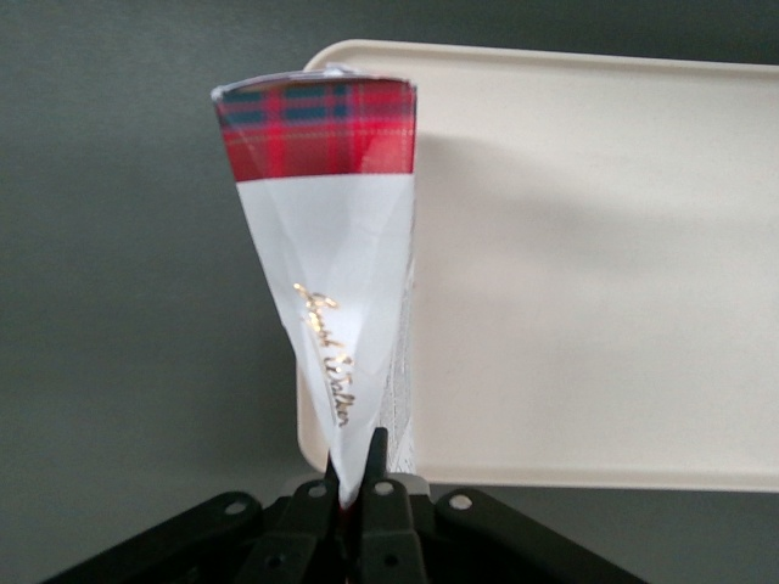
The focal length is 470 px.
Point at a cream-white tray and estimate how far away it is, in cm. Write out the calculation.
Pixel: (597, 292)
Edge pixels: (543, 54), (543, 483)
Size in the image = 483 - 54 = 429 px
Real size ~ 27.4 cm
Distance from the camera = focal length * real size / size in the image = 470 * 27.4 / 429 = 30.0 cm
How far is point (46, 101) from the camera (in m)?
0.251
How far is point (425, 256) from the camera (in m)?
0.281
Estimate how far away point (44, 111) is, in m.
0.253
